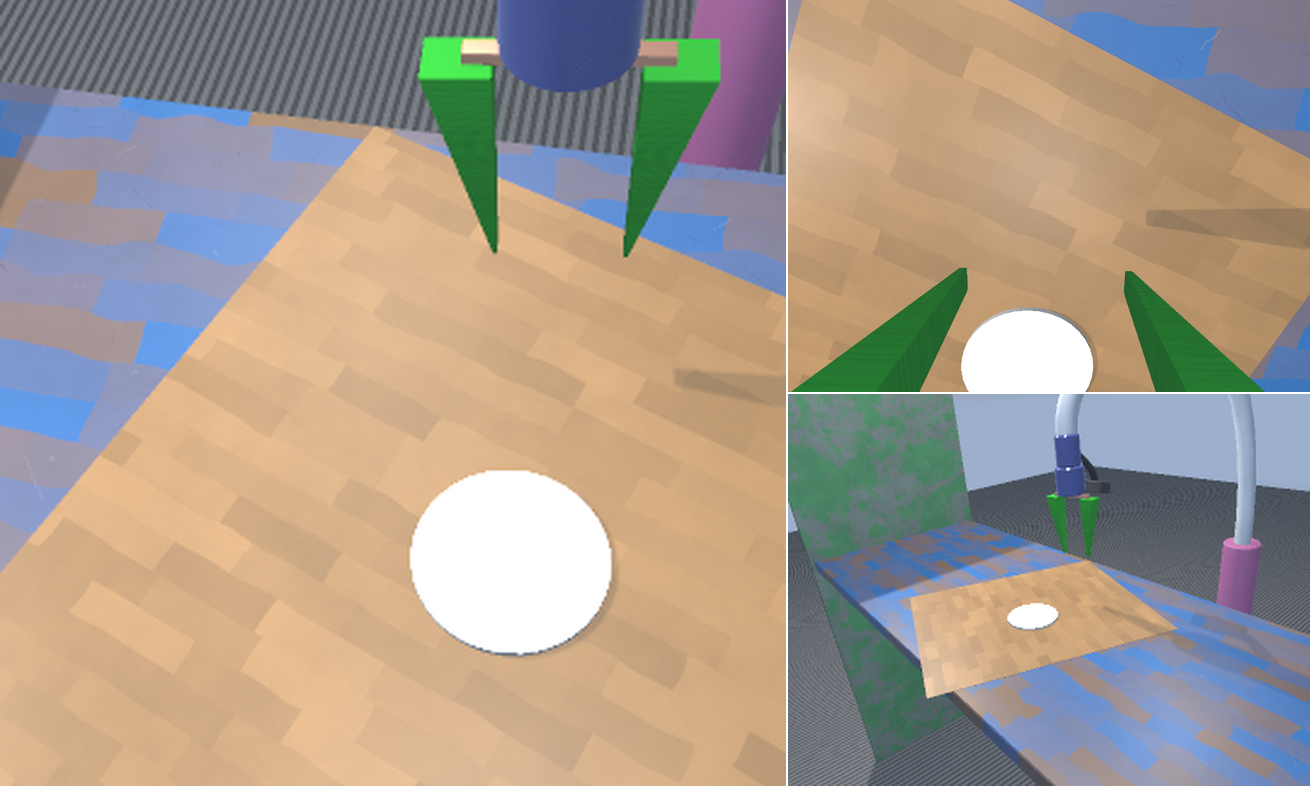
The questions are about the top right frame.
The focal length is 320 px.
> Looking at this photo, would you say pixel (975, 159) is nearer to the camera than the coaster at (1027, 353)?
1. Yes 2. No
1
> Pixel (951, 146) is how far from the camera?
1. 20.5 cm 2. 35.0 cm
1
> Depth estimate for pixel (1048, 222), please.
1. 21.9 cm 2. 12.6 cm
1
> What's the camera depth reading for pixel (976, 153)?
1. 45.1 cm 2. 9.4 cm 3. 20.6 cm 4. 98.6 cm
3
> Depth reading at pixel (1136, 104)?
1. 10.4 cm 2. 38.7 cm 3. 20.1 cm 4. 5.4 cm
3
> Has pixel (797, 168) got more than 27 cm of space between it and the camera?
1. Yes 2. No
2
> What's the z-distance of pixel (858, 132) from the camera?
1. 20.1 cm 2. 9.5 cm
1
